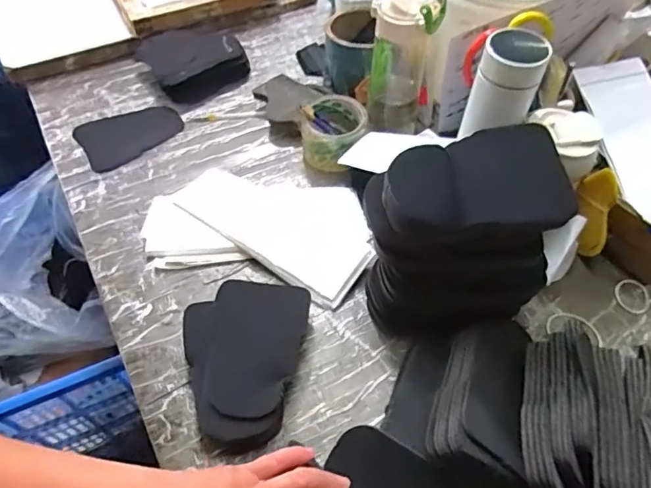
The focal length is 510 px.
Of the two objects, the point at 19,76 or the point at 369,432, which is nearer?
the point at 369,432

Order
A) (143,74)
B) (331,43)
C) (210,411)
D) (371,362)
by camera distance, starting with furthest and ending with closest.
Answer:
(143,74) > (331,43) > (371,362) > (210,411)

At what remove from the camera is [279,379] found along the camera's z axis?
1.641 ft

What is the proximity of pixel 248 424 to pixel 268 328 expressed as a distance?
100mm

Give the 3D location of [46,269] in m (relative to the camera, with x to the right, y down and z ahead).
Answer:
(-0.564, 0.051, 1.025)

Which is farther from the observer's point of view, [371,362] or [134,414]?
[134,414]

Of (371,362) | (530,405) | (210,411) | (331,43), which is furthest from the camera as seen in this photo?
(331,43)

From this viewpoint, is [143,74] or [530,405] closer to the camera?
[530,405]

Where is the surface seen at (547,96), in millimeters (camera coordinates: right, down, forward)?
(278, -185, 636)

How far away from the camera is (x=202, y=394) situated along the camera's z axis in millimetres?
501

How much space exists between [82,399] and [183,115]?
0.486 m

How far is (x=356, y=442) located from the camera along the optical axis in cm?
48.0

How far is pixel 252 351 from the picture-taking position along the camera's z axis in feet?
1.712

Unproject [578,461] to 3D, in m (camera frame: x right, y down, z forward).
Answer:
(0.205, 0.176, 0.410)

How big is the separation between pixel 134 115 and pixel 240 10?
298 millimetres

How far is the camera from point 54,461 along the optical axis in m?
0.344

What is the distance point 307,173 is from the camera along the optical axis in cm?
70.9

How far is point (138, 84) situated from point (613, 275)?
740mm

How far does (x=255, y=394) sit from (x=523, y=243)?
287mm

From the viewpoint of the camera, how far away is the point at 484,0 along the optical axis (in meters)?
0.629

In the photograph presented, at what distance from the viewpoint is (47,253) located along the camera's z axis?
3.290 ft

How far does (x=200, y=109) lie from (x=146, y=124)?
0.279ft

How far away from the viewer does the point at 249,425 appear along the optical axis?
0.473m
